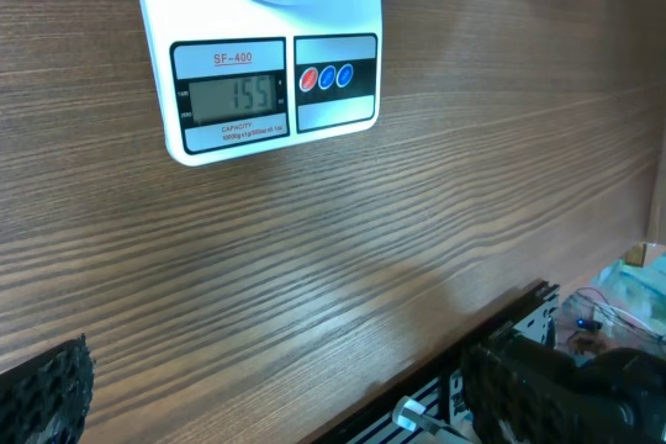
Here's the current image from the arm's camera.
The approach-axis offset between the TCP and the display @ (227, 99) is 14.9 centimeters.
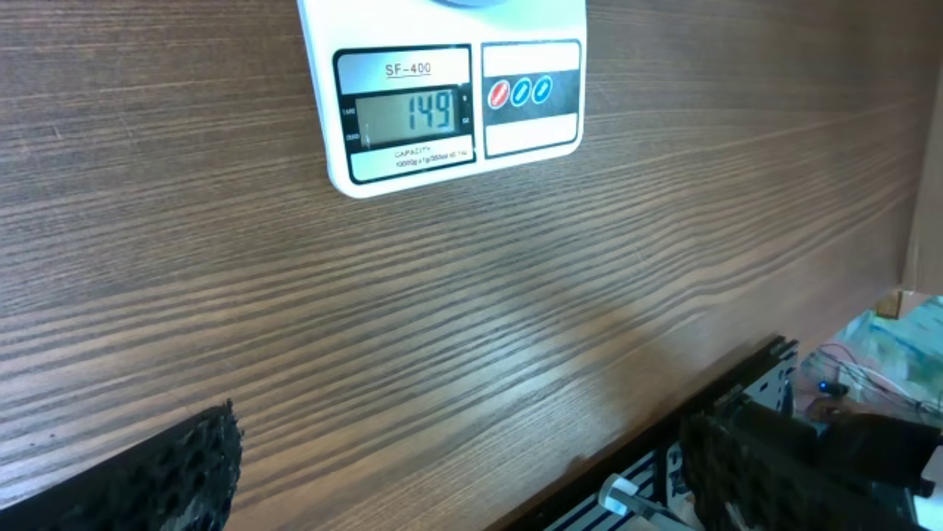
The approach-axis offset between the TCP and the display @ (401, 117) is 14.9 centimeters.
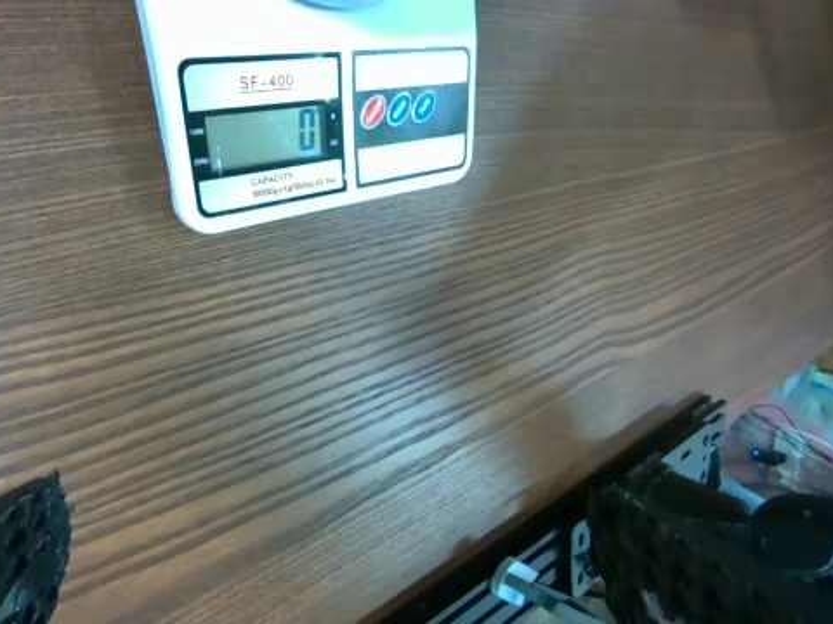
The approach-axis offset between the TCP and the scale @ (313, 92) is 16.4 centimeters.
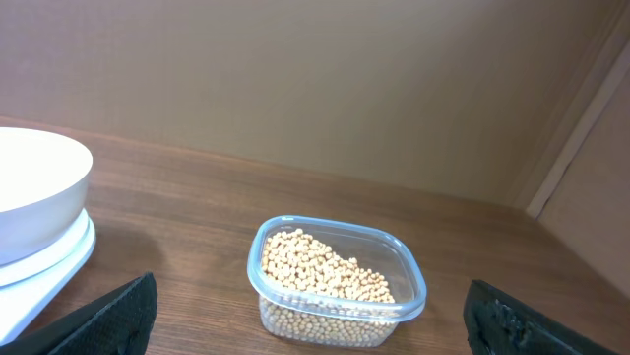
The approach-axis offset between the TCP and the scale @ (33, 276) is 13.3 centimeters.
